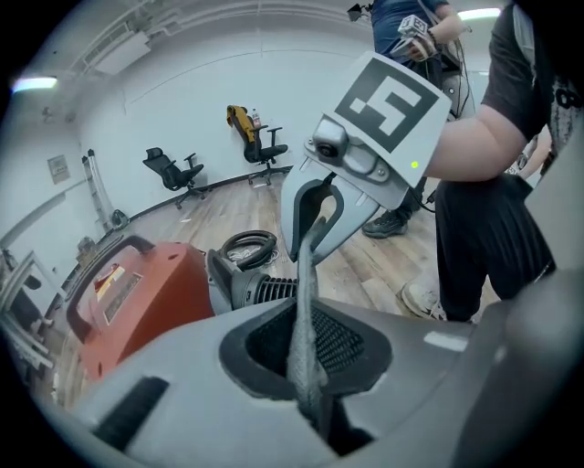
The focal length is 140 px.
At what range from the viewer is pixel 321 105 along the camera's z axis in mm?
1913

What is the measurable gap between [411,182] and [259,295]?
16.1 cm

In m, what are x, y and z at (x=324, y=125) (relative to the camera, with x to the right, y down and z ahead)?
(0.020, -0.078, 0.087)

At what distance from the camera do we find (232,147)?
6.527 ft

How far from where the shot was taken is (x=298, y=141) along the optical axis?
2.21 meters

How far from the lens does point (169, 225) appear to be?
127.4cm

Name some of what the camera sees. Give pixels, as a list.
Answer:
- dust bag [304, 292]

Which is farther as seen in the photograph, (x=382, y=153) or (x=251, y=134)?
(x=251, y=134)

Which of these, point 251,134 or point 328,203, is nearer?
point 328,203

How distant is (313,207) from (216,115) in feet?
8.73

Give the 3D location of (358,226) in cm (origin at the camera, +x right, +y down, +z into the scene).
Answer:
(5.6, -0.4, 12.0)

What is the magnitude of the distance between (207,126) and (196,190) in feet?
3.52

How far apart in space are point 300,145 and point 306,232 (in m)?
2.60

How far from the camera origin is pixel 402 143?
7.2 cm

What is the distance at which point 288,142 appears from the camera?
218.1 cm

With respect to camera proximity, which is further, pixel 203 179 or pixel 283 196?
pixel 203 179

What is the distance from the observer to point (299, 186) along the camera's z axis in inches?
5.37

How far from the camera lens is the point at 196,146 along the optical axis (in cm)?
179.9
